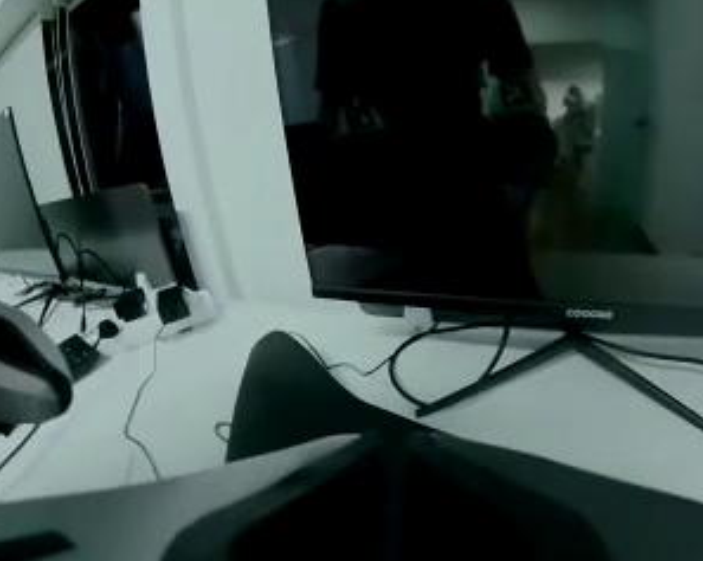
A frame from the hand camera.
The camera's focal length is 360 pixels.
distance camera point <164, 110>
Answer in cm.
67.4 cm
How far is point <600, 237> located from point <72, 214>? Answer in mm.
1119 mm
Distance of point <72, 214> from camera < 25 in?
no
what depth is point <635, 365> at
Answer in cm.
34.7 cm
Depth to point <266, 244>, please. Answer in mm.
705 mm
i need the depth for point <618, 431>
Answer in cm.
28.9 cm
